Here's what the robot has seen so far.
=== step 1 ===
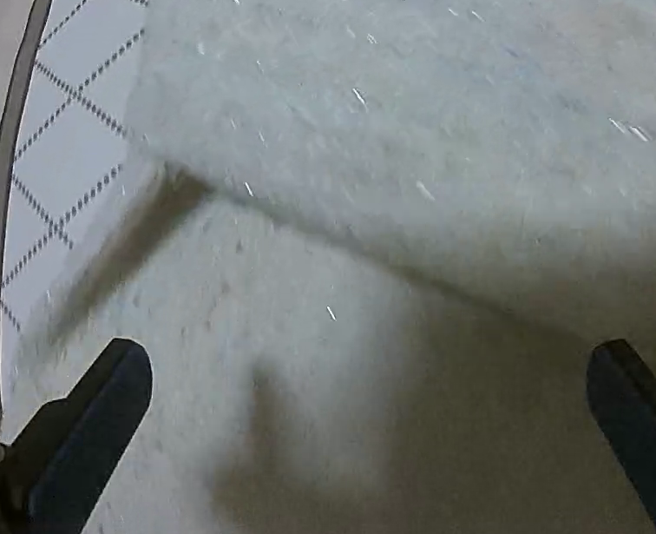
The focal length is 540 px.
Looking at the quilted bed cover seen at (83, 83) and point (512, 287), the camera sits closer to point (512, 287).
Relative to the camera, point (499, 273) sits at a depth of 15.6 centimeters.
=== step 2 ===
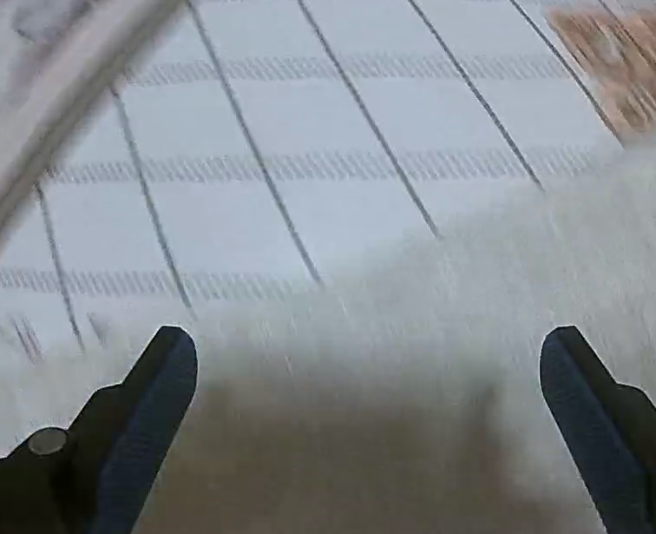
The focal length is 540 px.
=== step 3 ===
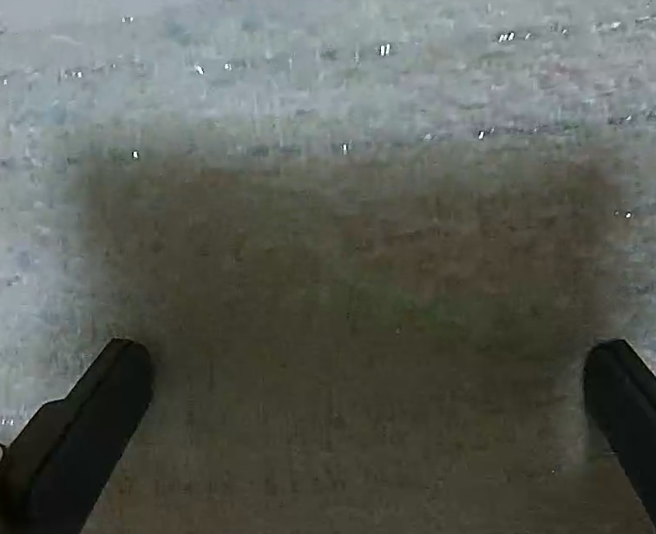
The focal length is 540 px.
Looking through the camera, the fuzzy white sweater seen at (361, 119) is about 13.2 centimeters away.
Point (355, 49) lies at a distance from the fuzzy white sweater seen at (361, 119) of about 2.1 centimeters.
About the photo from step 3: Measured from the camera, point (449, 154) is 13.0 centimeters away.
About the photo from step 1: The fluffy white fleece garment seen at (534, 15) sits 15.2 centimeters from the camera.
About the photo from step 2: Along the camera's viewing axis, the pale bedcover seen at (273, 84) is 27.7 centimeters out.
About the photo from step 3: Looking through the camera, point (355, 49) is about 13.5 centimeters away.
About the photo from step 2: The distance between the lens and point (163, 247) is 25.6 centimeters.
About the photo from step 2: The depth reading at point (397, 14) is 28.6 centimeters.
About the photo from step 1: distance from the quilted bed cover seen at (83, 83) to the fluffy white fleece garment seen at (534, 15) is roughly 22.5 centimeters
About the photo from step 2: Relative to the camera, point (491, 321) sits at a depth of 22.1 centimeters.
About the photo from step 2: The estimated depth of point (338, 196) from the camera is 25.9 centimeters.
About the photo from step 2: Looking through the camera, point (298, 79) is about 27.7 centimeters away.
